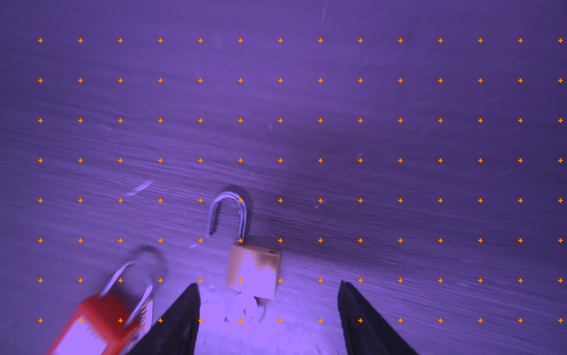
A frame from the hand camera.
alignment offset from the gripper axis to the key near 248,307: Left 14 millimetres, down 49 millimetres
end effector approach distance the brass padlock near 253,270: 32 millimetres
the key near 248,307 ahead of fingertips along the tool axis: 25 millimetres
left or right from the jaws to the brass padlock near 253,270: Left
